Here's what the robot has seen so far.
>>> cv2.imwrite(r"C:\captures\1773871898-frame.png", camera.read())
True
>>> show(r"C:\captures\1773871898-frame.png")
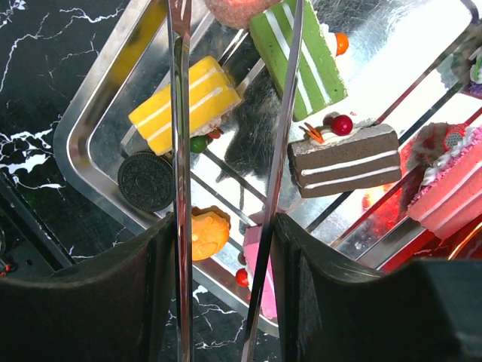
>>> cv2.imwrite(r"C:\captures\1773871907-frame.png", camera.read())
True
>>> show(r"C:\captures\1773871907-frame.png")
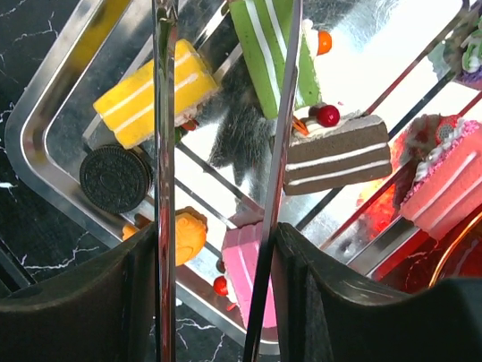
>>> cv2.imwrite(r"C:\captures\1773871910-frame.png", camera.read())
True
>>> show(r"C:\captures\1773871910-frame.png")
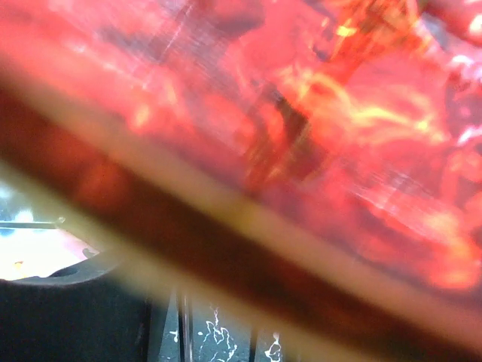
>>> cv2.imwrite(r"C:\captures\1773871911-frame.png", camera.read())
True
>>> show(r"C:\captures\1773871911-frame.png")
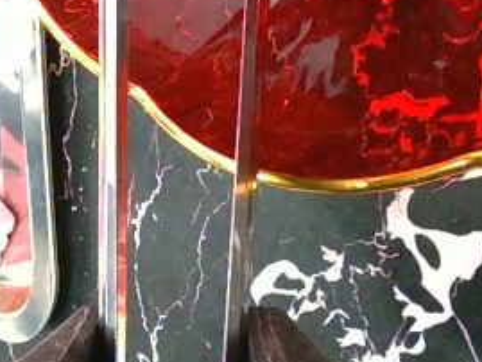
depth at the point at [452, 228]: 0.177 meters
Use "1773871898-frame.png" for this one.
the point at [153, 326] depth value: 0.095 meters
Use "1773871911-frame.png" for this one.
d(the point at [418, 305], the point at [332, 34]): 0.074 meters
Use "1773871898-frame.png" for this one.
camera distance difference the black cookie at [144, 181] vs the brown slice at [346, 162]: 0.031 meters
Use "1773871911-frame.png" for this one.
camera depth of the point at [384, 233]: 0.189 meters
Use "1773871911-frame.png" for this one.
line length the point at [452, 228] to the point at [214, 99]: 0.067 meters
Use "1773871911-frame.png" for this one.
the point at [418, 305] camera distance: 0.186 meters
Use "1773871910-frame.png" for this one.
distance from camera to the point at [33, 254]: 0.215 meters
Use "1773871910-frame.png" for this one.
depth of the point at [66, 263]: 0.216 meters
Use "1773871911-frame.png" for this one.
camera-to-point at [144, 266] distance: 0.245 meters
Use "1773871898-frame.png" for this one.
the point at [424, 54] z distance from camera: 0.185 meters
